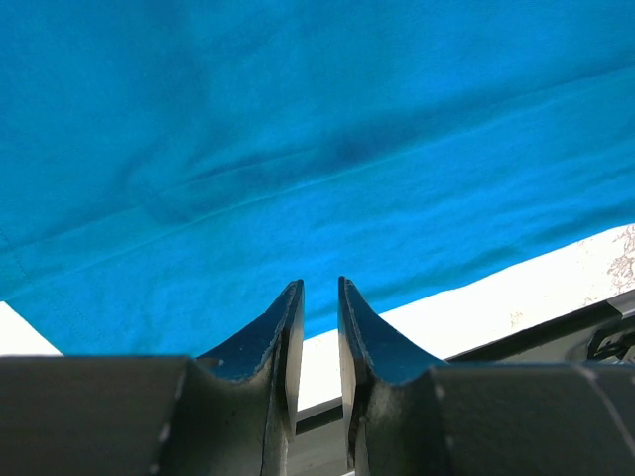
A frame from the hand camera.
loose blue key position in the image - No loose blue key visible
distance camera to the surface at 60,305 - 7 inches
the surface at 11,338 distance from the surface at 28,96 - 5 inches
